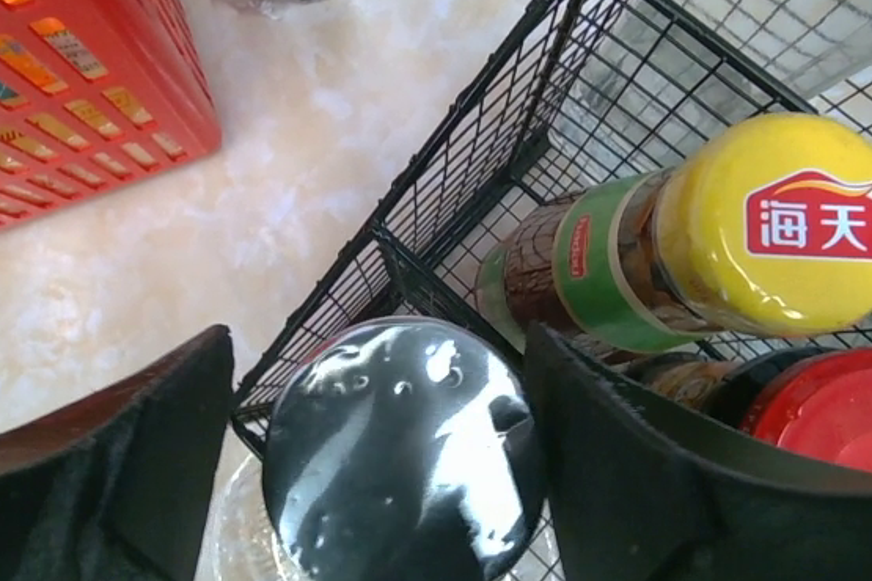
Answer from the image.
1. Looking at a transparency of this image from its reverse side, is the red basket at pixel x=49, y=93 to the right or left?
Right
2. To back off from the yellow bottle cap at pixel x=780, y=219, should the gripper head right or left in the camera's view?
Left
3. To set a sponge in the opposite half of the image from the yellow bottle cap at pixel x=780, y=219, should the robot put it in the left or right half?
Left
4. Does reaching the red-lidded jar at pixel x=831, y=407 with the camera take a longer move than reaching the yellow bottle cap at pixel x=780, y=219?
Yes
